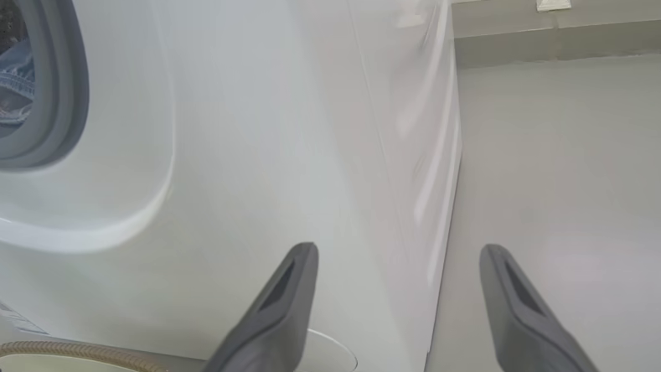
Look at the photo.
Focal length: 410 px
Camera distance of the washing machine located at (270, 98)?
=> approx. 20.9 cm
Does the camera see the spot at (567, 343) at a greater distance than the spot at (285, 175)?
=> no
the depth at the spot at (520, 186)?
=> approx. 59.8 cm
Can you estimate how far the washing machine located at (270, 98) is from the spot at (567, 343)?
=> approx. 17.3 cm
